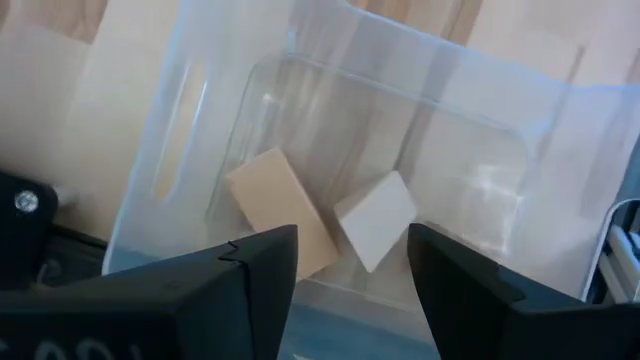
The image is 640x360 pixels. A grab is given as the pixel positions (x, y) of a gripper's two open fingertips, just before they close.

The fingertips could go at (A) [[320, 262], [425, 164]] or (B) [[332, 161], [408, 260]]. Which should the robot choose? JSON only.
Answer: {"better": "B", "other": "blocked"}

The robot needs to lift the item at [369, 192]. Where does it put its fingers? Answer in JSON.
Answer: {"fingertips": [[348, 173], [398, 250]]}

